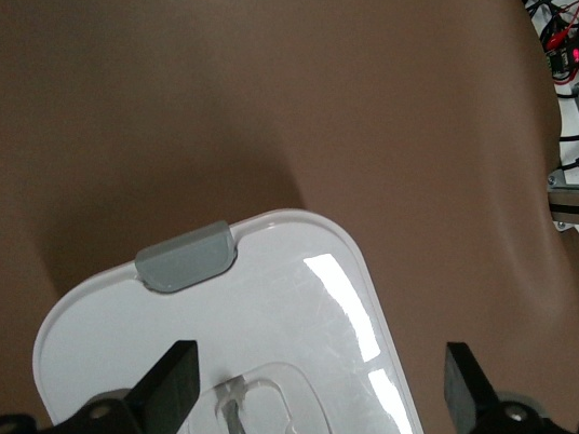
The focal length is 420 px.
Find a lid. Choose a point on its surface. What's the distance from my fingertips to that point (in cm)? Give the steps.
Where the fingertips would meet: at (321, 364), depth: about 16.4 cm
Lid: at (303, 379), depth: about 31.8 cm
Ahead = object depth - fingertip depth = 31.8 - 16.4 = 15.4 cm
Right of the fingertips: about -2.4 cm
Down from the fingertips: about 7.0 cm
Straight-line distance = sqrt(ahead^2 + right^2 + down^2) = sqrt(15.4^2 + (-2.4)^2 + 7.0^2) = 17.1 cm
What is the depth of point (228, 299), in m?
0.296
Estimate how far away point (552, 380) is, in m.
0.570
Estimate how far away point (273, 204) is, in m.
0.454
